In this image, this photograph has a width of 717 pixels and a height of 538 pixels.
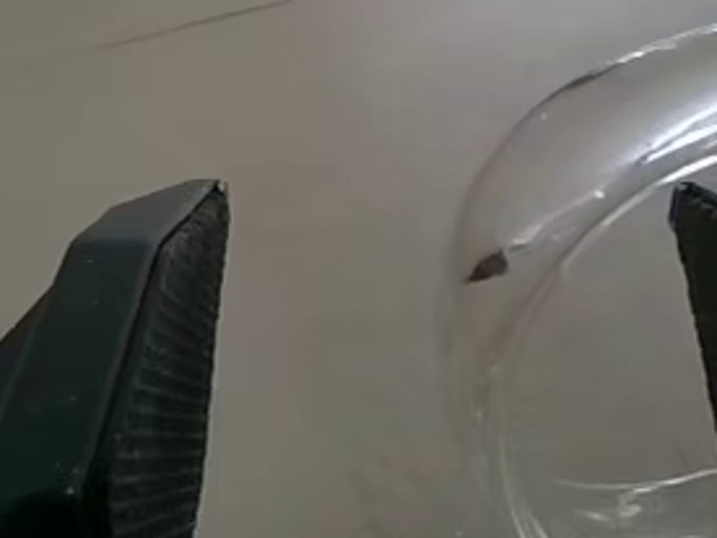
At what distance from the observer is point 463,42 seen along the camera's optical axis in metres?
0.225

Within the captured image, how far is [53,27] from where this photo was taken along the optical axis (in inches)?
10.14

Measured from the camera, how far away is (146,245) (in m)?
0.079

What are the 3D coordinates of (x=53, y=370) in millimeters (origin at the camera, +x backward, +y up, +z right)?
(-69, -7, -20)

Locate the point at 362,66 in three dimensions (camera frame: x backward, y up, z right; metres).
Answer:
(-0.224, 0.045, 0.001)

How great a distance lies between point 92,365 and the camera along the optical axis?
0.224 feet

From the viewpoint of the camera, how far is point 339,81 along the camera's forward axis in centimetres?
22.1

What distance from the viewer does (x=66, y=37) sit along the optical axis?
251mm

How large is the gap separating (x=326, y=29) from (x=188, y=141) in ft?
0.163

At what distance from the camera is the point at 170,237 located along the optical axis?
8.1cm

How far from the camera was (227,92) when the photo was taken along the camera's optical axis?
0.223 m

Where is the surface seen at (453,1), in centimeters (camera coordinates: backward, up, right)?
(-24.0, 6.4, 2.3)

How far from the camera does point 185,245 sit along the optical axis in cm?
8.3
